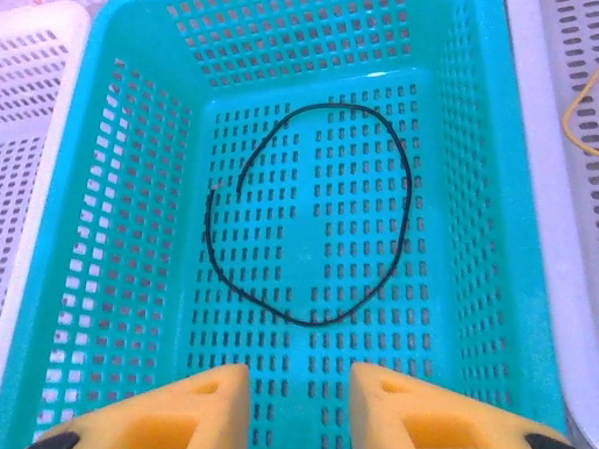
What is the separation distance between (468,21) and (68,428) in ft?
0.839

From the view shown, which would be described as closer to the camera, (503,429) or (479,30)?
(503,429)

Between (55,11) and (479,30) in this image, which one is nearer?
(479,30)

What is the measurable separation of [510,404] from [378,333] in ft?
0.365

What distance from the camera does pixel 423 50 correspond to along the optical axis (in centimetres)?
32.2

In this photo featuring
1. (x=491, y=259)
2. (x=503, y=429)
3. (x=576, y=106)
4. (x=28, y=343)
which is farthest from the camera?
(x=576, y=106)

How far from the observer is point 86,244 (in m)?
0.281

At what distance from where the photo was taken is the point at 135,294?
31.0 cm

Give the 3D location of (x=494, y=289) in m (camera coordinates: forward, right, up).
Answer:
(0.200, 0.086, -0.028)

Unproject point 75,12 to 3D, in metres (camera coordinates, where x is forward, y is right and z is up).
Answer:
(0.330, -0.166, 0.157)

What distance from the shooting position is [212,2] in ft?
1.024

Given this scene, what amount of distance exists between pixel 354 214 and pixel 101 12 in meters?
0.230

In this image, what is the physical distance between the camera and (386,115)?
0.335 meters

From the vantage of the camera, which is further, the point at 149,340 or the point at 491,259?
the point at 149,340

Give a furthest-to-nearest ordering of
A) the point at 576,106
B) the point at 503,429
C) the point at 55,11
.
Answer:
the point at 55,11, the point at 576,106, the point at 503,429

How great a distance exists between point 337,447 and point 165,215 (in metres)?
0.198

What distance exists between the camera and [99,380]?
279mm

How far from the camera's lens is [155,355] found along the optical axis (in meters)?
0.316

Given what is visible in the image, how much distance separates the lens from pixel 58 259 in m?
0.264

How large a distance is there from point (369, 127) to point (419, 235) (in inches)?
3.61

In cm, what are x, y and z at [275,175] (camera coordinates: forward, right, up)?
(34.8, -1.9, 3.8)

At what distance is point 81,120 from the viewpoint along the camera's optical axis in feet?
0.946

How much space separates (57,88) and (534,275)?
1.347ft
